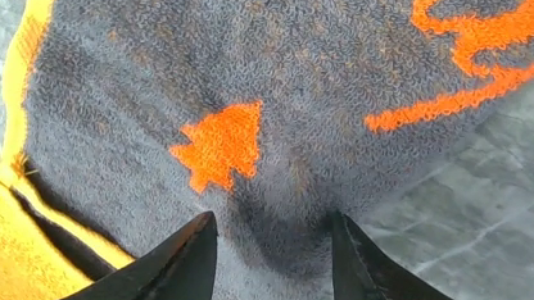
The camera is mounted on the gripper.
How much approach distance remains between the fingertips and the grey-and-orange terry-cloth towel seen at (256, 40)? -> Roughly 1.4 in.
